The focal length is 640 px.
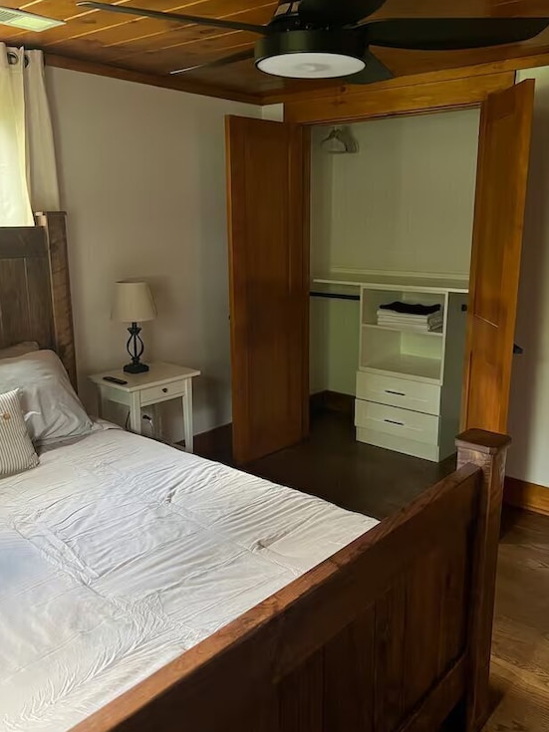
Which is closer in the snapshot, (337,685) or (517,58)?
(337,685)

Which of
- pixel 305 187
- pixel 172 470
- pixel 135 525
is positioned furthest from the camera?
pixel 305 187

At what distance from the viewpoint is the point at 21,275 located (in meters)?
3.04

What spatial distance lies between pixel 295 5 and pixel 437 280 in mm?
2893

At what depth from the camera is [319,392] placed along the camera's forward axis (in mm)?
5192

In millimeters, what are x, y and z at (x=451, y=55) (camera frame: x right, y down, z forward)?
(830, -1454, 2978)

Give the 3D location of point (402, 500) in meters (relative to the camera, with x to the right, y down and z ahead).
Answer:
(0.70, 0.74, 3.52)

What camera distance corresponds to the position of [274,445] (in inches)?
166

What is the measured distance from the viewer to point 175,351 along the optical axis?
12.9 feet

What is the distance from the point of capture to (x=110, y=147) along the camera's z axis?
3.41m

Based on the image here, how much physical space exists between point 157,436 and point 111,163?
60.6 inches

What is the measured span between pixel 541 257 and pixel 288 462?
1917 millimetres

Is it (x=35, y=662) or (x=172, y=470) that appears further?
(x=172, y=470)

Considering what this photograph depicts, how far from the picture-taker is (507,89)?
294cm

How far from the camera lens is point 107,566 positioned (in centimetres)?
181

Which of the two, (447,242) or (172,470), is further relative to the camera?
(447,242)

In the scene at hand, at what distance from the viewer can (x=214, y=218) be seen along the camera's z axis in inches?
159

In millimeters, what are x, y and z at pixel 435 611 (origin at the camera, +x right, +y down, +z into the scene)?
(439, 669, 1745)

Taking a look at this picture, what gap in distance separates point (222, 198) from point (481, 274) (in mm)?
1732

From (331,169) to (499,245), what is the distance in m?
2.27

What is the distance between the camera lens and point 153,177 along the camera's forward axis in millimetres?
3640

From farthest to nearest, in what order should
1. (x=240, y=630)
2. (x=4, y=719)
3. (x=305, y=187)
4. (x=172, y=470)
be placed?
(x=305, y=187)
(x=172, y=470)
(x=4, y=719)
(x=240, y=630)

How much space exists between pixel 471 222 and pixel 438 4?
7.11 ft
